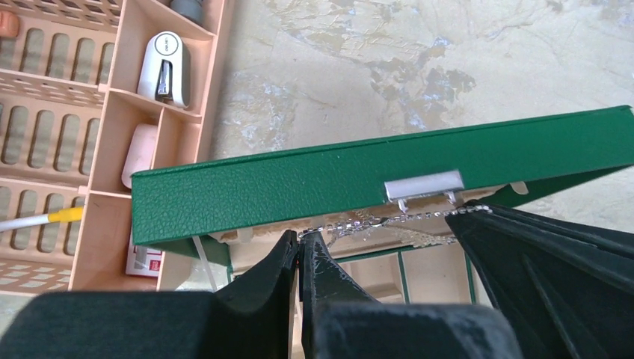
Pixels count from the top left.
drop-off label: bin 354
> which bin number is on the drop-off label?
bin 354
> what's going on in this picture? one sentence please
a black gripper is reaching to a green box-like piece with a twisted cord by it, next to a peach plastic organizer holding small items on a stained pale surface.
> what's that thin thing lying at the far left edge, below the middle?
it's a thin white stick with a yellow end, like a pen or brush.
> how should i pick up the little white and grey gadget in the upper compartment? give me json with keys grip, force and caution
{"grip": "pinch it across its narrow sides from above", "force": "light to moderate", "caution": "lift straight up so it doesn't catch on the compartment walls"}
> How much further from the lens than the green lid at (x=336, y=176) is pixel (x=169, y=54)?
by 157 mm
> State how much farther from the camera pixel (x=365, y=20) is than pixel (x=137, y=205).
Depth difference is 246 mm.
